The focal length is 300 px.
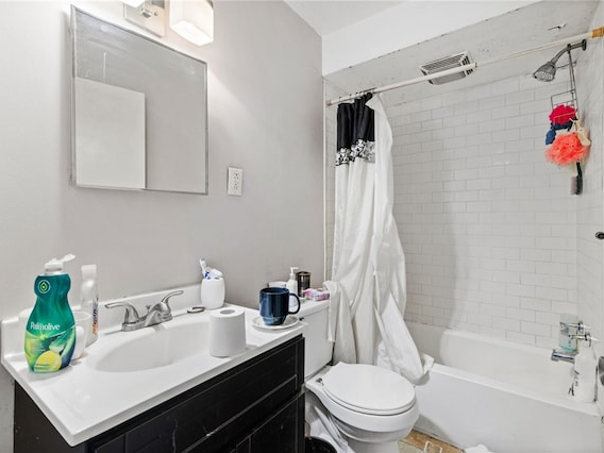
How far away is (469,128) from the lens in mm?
2199

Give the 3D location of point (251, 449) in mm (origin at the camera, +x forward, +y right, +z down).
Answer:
(796, -132, 592)

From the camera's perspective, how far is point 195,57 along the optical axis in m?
1.26

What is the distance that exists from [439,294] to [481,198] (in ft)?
2.64

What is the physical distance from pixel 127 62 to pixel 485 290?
8.13 feet

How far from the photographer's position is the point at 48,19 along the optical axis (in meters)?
0.91

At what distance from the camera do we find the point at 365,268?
1803mm

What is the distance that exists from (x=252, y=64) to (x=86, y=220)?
1086mm

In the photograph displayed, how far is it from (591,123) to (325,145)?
143 cm

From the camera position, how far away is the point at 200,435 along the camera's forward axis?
2.25ft

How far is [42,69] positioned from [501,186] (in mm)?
2492

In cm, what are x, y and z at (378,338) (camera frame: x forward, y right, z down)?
(181, 47, 69)

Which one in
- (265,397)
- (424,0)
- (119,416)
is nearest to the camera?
(119,416)

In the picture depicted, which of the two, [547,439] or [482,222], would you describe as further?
[482,222]

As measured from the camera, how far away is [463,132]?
2.23 metres

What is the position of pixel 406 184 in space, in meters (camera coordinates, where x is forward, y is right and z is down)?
(2.50, 0.90, -0.36)

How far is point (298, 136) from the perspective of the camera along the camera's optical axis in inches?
72.3

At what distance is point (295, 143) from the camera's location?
1810 millimetres

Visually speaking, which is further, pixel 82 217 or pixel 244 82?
pixel 244 82

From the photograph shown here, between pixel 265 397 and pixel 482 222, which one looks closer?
pixel 265 397

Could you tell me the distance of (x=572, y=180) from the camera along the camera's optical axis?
64.3 inches

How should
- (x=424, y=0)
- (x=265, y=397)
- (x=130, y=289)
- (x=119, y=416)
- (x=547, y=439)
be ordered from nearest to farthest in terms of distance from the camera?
(x=119, y=416), (x=265, y=397), (x=130, y=289), (x=547, y=439), (x=424, y=0)

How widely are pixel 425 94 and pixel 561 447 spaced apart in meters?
2.30
